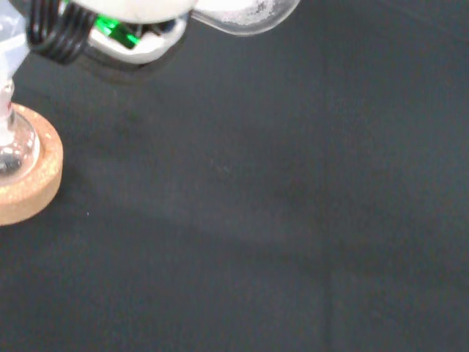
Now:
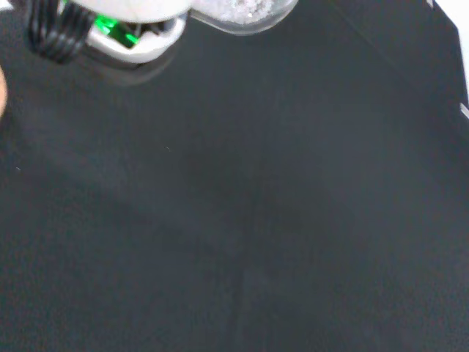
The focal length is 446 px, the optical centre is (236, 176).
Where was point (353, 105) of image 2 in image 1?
[421, 84]
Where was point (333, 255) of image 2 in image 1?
[435, 242]
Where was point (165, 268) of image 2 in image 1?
[245, 283]
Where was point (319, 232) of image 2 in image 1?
[411, 220]
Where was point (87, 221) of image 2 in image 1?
[159, 249]
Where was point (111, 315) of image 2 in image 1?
[199, 336]
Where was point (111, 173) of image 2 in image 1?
[174, 202]
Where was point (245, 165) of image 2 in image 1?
[310, 168]
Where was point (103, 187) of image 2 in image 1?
[169, 216]
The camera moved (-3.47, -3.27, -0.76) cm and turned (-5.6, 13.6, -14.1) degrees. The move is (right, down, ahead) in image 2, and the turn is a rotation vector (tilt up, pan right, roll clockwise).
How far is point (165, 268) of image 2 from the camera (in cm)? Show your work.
In image 1: (245, 283)
Lens distortion: small
With the camera's turn undone = (245, 283) rotated by (5.6, -13.6, 14.1) degrees = (118, 226)
Shift in x = 118 − 165 = -47 px
Pixels from centre = 118 − 236 = -118 px
Depth = (focal length × move right − pixels from centre × move ahead) ÷ shift = (446 × (-3.47) − (-118) × (-0.76)) ÷ (-47) = (-1547.62 − 89.68) ÷ (-47) = -1637.3 ÷ (-47) = 34.8 cm
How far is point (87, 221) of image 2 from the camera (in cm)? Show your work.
In image 1: (159, 249)
Lens distortion: small
With the camera's turn undone = (159, 249) rotated by (5.6, -13.6, 14.1) degrees = (34, 173)
Shift in x = 34 − 87 = -53 px
Pixels from centre = 34 − 236 = -202 px
Depth = (focal length × move right − pixels from centre × move ahead) ÷ shift = (446 × (-3.47) − (-202) × (-0.76)) ÷ (-53) = (-1547.62 − 153.52) ÷ (-53) = -1701.14 ÷ (-53) = 32.1 cm
